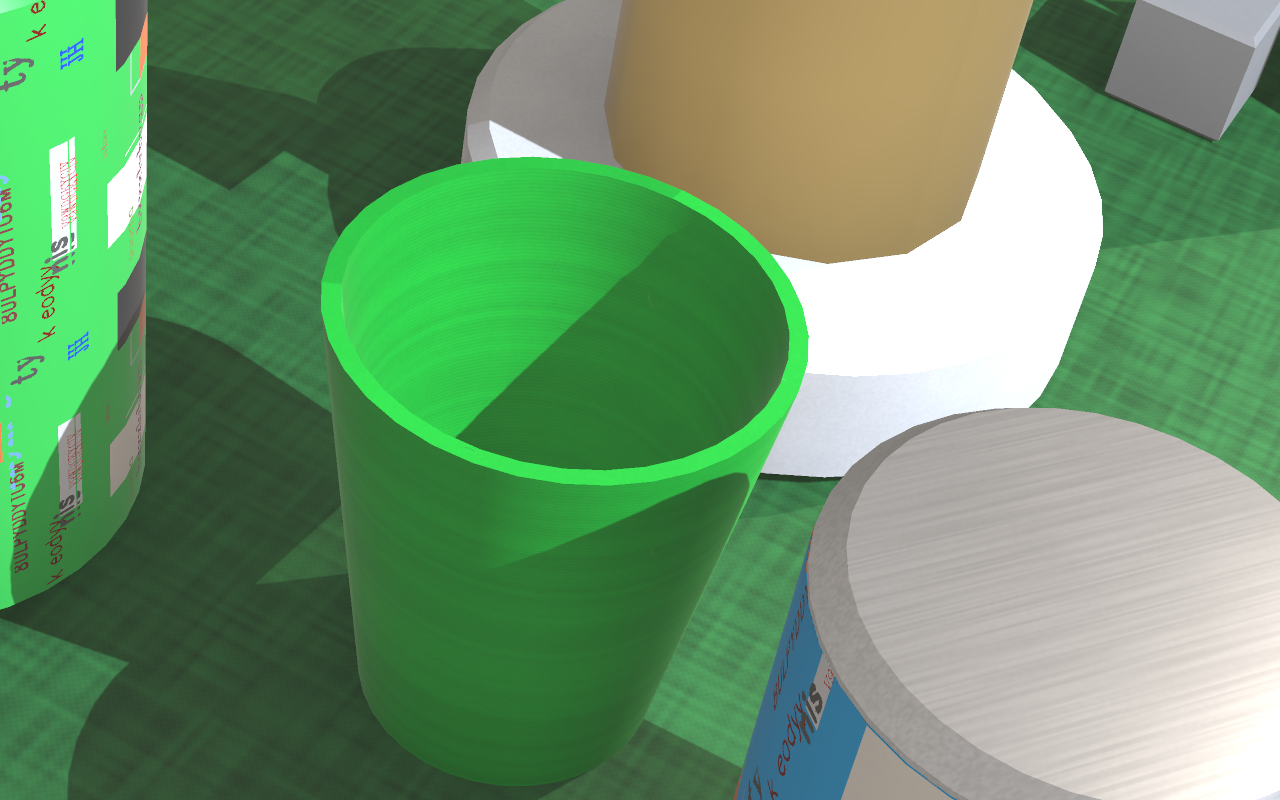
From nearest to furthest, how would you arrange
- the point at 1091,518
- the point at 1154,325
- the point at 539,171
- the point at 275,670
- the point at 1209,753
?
the point at 1209,753 → the point at 1091,518 → the point at 539,171 → the point at 275,670 → the point at 1154,325

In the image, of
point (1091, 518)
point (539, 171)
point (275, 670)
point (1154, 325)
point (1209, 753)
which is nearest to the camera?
point (1209, 753)

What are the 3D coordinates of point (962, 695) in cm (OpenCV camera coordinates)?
(3.8, 3.5, 26.9)

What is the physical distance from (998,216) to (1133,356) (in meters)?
0.053

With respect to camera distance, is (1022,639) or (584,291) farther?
(584,291)

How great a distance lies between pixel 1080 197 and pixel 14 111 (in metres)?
0.233

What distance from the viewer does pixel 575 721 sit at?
0.372 metres

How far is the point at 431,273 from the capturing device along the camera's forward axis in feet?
1.226

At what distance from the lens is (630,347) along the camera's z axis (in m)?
0.388

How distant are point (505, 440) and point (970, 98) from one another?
0.362 feet

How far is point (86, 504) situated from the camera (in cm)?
38.9

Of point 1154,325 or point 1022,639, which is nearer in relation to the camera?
point 1022,639

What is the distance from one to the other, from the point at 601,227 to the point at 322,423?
90 mm

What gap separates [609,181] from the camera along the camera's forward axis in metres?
0.373

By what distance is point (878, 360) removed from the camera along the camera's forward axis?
0.429 meters

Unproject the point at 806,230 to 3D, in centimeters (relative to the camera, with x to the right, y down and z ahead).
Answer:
(3.2, -3.2, 43.9)

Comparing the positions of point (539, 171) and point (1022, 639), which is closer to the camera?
point (1022, 639)

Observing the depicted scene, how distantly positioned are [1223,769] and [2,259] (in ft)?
0.619

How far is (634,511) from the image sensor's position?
0.328 m

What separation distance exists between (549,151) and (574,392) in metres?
0.077

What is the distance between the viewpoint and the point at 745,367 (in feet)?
1.206

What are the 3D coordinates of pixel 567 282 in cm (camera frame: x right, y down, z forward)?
(-1.2, -2.0, 38.4)

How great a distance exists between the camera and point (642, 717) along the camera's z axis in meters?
0.395
